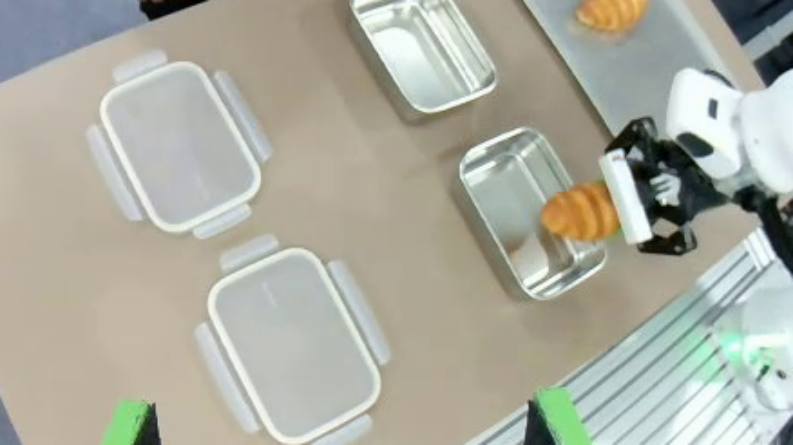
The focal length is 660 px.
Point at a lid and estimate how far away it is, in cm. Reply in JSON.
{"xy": [181, 149], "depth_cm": 69.9}
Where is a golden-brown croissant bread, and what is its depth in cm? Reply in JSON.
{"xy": [611, 8], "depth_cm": 85.5}
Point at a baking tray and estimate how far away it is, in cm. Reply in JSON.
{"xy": [429, 62], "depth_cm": 80.1}
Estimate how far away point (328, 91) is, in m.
0.760
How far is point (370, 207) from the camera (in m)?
0.730
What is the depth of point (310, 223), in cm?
71.0
